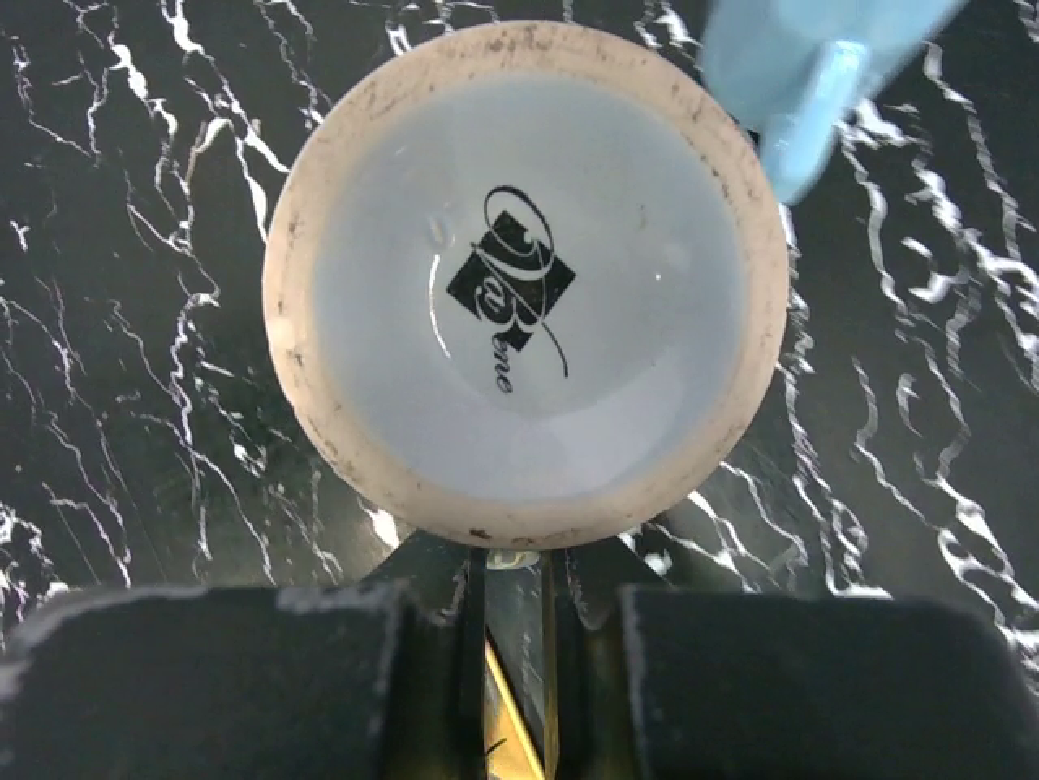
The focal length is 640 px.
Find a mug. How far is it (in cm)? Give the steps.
Location: (525, 267)
Opposite edges: (263, 285), (786, 285)
Span in pixels = 786 - 263 = 523 px
Physical span ~ 7.2 cm
Depth = focal length * physical span / span in pixels = 640 * 7.2 / 523 = 8.8 cm
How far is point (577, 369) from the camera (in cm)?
9.5
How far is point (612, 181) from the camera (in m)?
0.090
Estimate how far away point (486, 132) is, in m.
0.087
